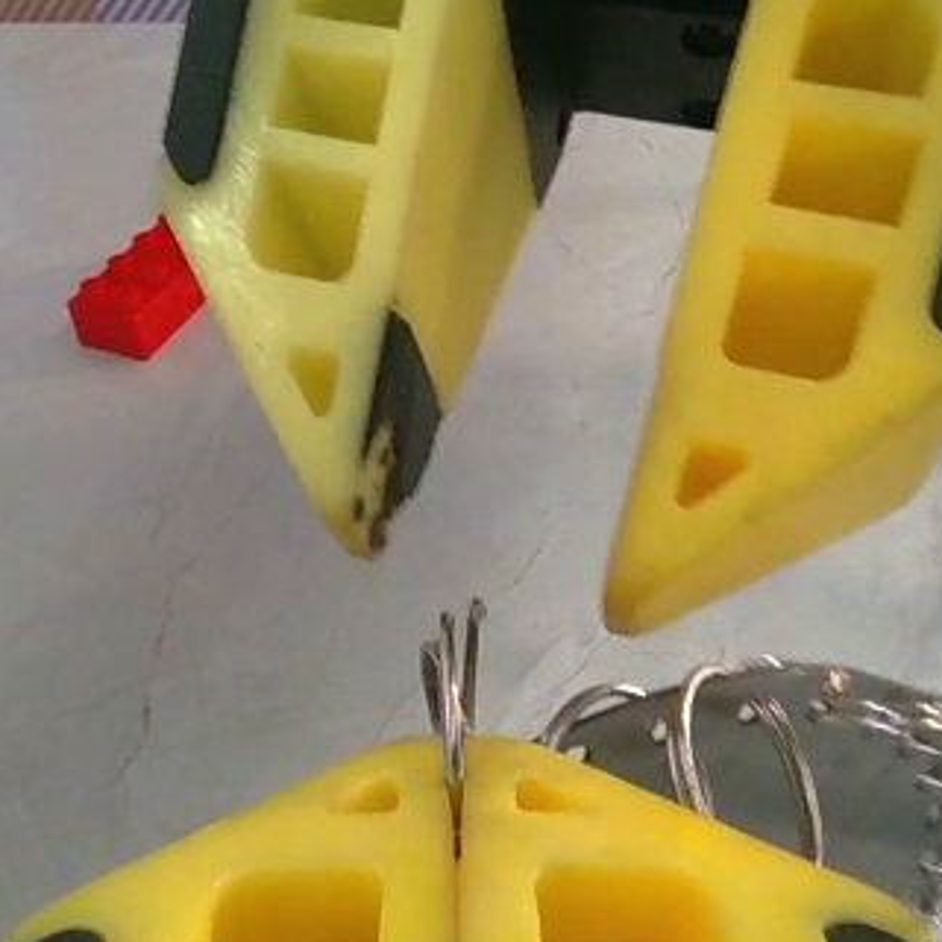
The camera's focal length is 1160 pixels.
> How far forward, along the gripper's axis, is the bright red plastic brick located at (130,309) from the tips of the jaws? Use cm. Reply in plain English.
Measured along the approach axis, the fingertips are short of the bright red plastic brick located at (130,309) by 30.8 cm.
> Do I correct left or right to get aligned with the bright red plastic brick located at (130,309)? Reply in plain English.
Compared with the jaws, the bright red plastic brick located at (130,309) is off to the left.
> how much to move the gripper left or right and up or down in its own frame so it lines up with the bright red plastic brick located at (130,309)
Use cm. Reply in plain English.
The alignment correction needed for the bright red plastic brick located at (130,309) in the end effector's frame is 11.3 cm left and 8.6 cm down.
